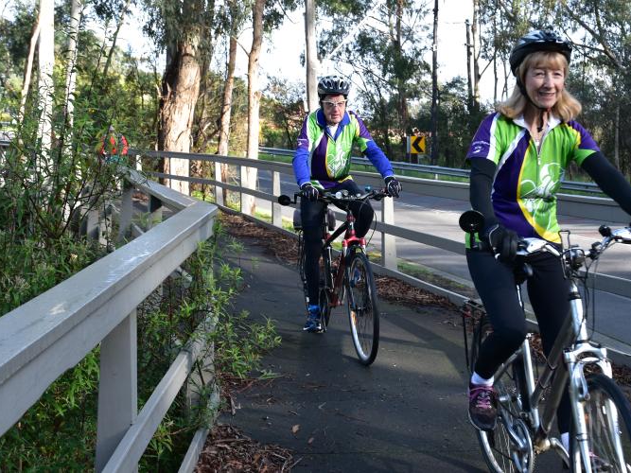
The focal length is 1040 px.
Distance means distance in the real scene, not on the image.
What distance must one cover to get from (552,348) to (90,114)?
2.96 metres

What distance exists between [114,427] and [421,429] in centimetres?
281

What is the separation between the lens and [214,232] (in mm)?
5398

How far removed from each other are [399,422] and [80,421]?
7.35ft

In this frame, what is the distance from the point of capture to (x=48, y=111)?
18.3 ft

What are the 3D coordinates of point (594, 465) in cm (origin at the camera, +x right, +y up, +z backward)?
(88, -73, -321)

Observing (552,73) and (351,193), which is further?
(351,193)

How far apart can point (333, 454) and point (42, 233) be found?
1776mm

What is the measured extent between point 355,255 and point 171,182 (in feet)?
57.9

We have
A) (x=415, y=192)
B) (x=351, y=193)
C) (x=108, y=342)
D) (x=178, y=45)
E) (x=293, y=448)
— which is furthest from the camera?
(x=178, y=45)

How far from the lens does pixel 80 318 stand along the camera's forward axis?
2192 millimetres

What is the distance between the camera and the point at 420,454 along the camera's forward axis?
16.2 ft

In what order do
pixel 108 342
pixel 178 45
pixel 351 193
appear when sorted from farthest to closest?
pixel 178 45, pixel 351 193, pixel 108 342

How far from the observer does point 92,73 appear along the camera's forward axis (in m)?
6.03

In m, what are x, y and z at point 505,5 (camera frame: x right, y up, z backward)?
(9.85, 12.01, -53.13)

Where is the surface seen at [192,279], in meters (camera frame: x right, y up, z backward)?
(-0.57, -0.20, -4.92)

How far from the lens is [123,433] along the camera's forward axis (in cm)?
279

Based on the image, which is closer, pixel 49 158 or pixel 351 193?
pixel 49 158

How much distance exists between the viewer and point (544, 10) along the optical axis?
49.7 metres

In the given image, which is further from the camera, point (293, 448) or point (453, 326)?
point (453, 326)

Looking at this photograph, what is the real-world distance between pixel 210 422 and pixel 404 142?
53.2 m

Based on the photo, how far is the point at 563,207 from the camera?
22.1ft

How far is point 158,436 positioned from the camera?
4072mm
